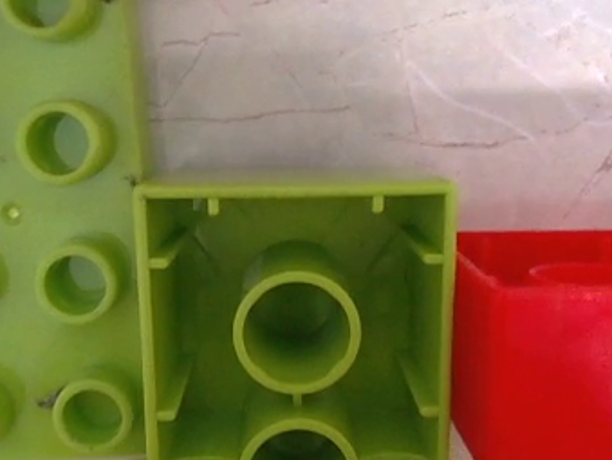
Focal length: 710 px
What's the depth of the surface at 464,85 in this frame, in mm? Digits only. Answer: 91
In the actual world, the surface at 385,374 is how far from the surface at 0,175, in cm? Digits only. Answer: 5.0
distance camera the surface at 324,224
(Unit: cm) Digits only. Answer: 8.4
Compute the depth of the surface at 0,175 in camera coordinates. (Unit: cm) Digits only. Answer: 8.0
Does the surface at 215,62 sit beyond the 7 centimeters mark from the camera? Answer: Yep
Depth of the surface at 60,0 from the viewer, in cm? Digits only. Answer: 8.0
